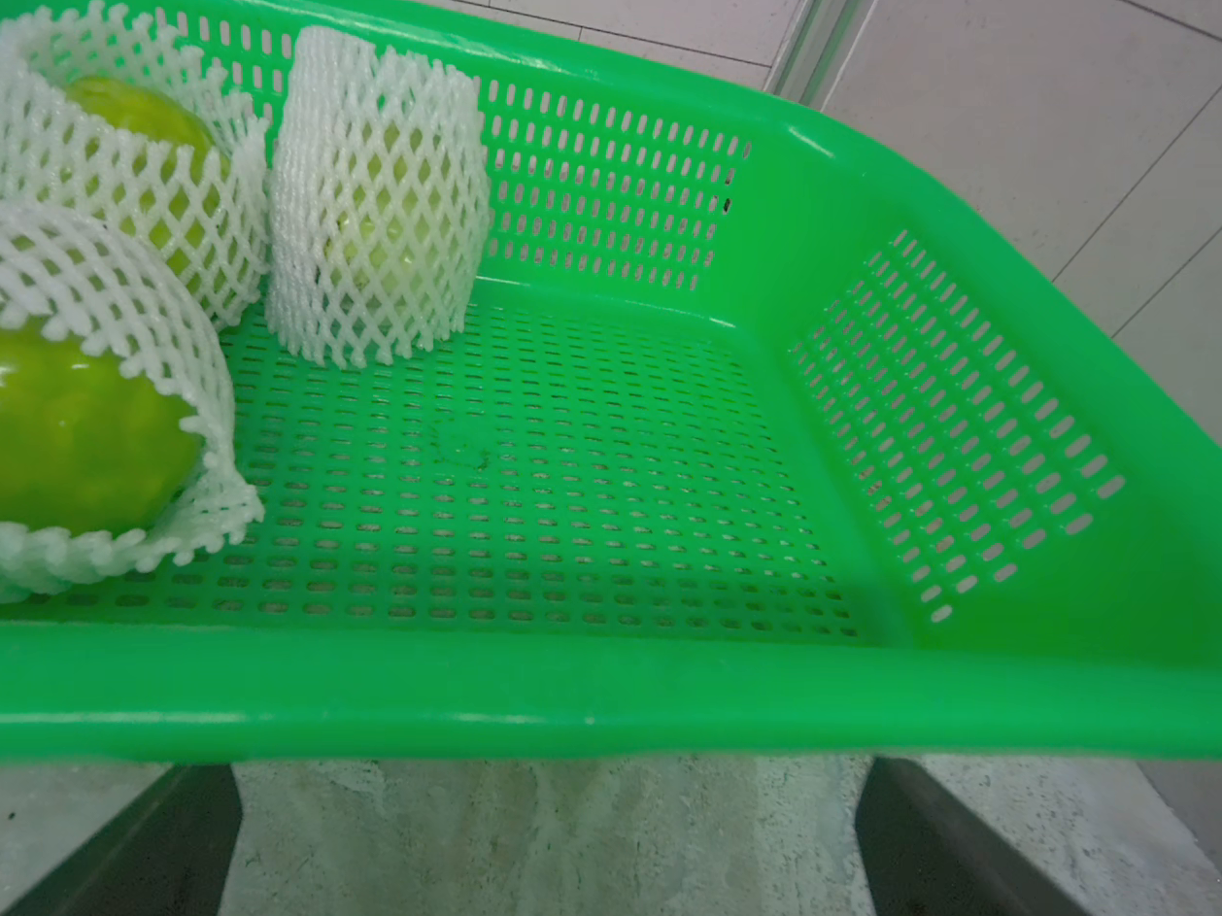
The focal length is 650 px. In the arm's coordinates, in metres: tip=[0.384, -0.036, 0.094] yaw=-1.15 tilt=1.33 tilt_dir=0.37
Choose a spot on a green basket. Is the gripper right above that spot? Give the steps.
Green basket: at (775, 489)
Spot straight below the gripper: (546, 786)
Gap right in the image ~ 0.103 m
Gap up in the image ~ 0.136 m
Image right, in the arm's axes = (cos(yaw), sin(yaw)) = (cos(-1.15), sin(-1.15)) = (0.408, -0.913)
Image up, in the arm's axes = (-sin(yaw), cos(yaw)) = (0.913, 0.408)
Move = gap right * image right + gap up * image up = 0.103 * (0.408, -0.913) + 0.136 * (0.913, 0.408) = (0.166, -0.039) m
Goal = tip + move = (0.384, -0.036) + (0.166, -0.039) = (0.550, -0.075) m
Length of the move = sqrt(0.166**2 + (-0.039)**2) = 0.171 m
Lined up (within 0.02 m)? 0.171 >= 0.02, so no
